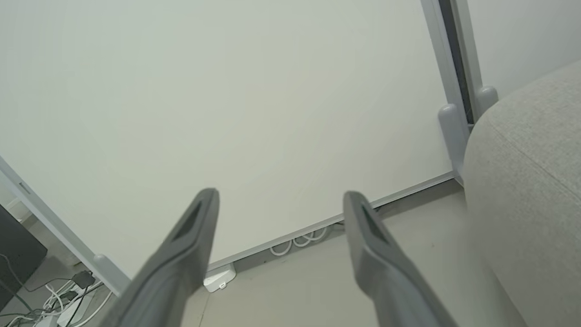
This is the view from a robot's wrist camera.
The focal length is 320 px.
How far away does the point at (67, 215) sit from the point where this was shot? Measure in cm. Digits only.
79.9
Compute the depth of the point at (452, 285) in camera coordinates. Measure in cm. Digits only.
59.3
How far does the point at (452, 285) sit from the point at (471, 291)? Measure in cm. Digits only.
3.4
